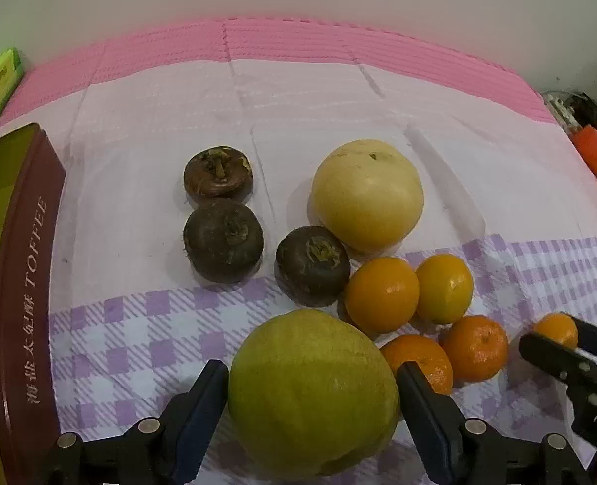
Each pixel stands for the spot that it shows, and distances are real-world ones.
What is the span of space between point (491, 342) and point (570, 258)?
0.685ft

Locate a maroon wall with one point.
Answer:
[22, 297]

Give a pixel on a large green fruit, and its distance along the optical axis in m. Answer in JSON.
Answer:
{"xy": [310, 396], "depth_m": 0.077}

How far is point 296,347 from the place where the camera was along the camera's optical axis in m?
0.088

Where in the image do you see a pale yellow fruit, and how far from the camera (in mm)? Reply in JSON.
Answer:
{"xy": [367, 196], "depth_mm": 144}

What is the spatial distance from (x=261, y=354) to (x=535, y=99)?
666mm

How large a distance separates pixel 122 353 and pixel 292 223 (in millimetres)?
116

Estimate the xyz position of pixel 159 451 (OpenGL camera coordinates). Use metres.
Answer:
(-0.038, -0.054, -0.060)

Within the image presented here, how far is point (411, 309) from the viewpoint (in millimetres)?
135

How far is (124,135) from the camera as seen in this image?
194mm

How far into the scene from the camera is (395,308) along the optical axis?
0.130 meters

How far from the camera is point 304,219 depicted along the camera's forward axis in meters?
0.178

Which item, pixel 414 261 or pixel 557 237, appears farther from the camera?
pixel 557 237

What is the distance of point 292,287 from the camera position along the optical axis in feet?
0.463

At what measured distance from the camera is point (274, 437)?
7.6cm

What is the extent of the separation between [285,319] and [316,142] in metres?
0.153

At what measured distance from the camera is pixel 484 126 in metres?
0.297

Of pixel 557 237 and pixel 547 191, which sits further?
pixel 547 191

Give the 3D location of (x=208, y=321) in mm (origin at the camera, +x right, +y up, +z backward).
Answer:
(-44, -37, -138)

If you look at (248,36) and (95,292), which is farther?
(248,36)
